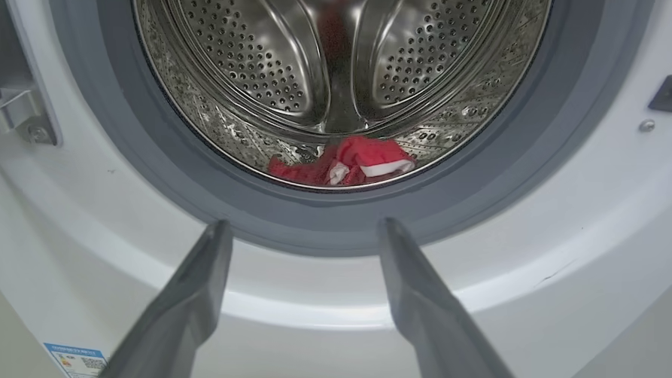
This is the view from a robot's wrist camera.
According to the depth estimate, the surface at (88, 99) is 239 millimetres from the camera.
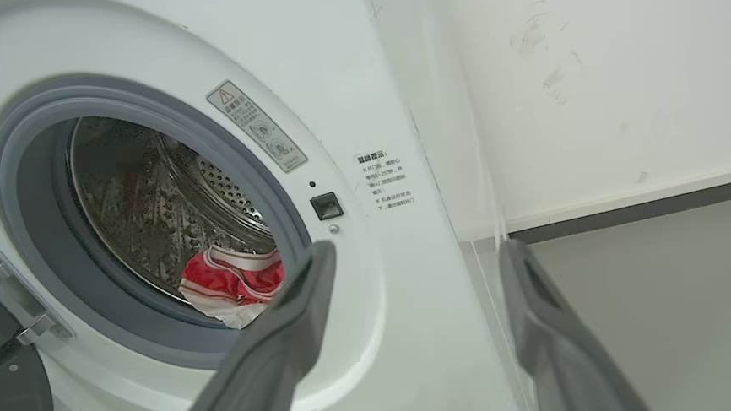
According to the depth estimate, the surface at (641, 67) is 743 millimetres from the camera.
